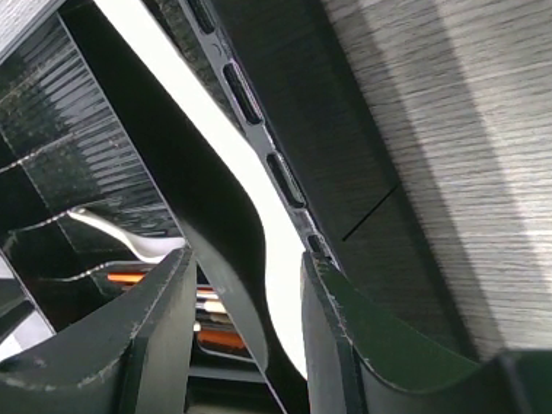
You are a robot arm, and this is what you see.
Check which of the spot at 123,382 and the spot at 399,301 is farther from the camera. spot at 399,301
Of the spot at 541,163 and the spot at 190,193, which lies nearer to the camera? spot at 541,163
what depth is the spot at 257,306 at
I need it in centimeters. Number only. 24.1
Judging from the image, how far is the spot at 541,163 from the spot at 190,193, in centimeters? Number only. 12.4
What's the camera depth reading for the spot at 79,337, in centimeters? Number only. 8.5
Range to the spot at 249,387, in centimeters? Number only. 32.6
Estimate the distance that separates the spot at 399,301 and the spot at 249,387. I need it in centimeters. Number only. 16.1
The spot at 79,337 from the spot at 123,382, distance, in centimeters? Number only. 1.9
